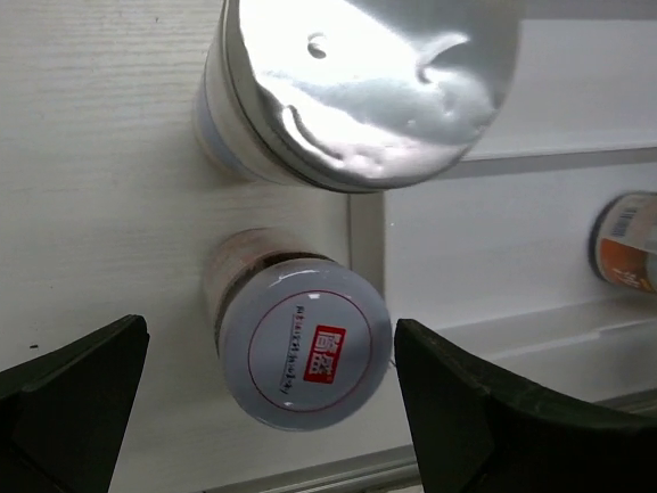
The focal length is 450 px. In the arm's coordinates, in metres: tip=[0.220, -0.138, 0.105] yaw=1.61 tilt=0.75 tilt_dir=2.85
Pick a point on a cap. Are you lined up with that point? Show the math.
Cap: at (306, 329)
Where the gripper would land if lowered straight down: (267, 327)
Offset right in the image: about 0.012 m
Offset up in the image: about 0.000 m
Image right, in the arm's axes = (cos(yaw), sin(yaw)) = (cos(1.61), sin(1.61)) = (-0.039, 0.999)
Image up, in the arm's axes = (-sin(yaw), cos(yaw)) = (-0.999, -0.039)
Move = offset right * image right + offset up * image up = 0.012 * (-0.039, 0.999) + 0.000 * (-0.999, -0.039) = (0.000, 0.012) m
New position = tip + move = (0.220, -0.138) + (0.000, 0.012) = (0.220, -0.126) m
Distance to move = sqrt(0.000^2 + 0.012^2) = 0.012 m
Lined up (within 0.02 m)? 0.012 < 0.02, so yes
